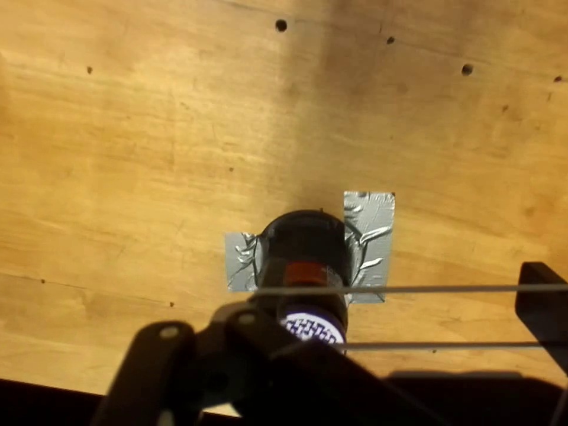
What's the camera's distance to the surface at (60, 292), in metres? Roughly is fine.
0.48m
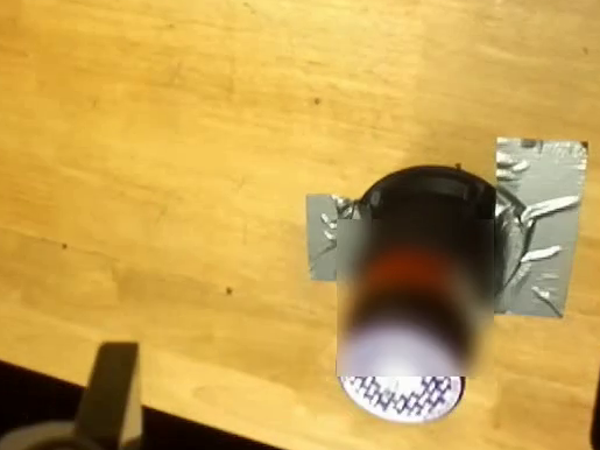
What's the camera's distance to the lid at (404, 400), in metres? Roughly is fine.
0.45m
